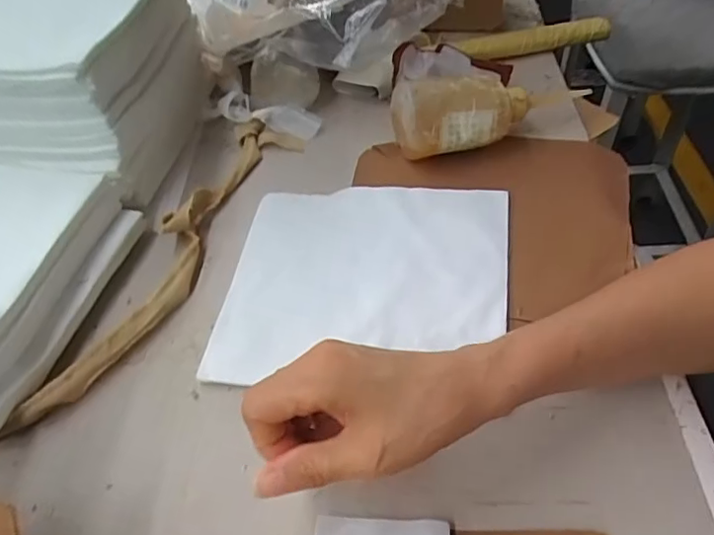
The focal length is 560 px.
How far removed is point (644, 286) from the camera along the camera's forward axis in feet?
1.014

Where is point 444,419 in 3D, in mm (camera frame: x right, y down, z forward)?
(41, 70, 259)

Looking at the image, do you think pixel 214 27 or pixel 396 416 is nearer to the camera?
pixel 396 416

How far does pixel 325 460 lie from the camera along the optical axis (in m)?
0.261

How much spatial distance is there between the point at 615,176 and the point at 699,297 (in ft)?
0.635

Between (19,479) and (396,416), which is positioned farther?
(19,479)

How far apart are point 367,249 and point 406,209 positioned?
0.171ft

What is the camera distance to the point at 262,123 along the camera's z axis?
55.0 centimetres

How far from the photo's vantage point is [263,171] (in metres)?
0.522

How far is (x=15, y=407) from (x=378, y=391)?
0.821ft

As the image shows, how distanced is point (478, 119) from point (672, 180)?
1096mm

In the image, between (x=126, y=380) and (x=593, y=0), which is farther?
(x=593, y=0)

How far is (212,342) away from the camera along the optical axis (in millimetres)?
387

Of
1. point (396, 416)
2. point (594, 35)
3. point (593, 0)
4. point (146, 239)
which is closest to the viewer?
point (396, 416)

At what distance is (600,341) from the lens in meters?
0.291

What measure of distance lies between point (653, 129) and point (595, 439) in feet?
4.711

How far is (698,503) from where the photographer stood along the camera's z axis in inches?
11.59

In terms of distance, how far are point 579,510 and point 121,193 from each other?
404mm

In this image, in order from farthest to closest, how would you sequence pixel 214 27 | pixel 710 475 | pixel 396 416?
1. pixel 214 27
2. pixel 710 475
3. pixel 396 416

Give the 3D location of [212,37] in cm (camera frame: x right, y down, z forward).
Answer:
(-17.5, -28.0, 69.1)

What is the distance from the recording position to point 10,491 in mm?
347

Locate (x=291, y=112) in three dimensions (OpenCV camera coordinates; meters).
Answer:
(-0.063, -0.151, 0.550)

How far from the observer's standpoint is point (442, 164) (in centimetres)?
49.5
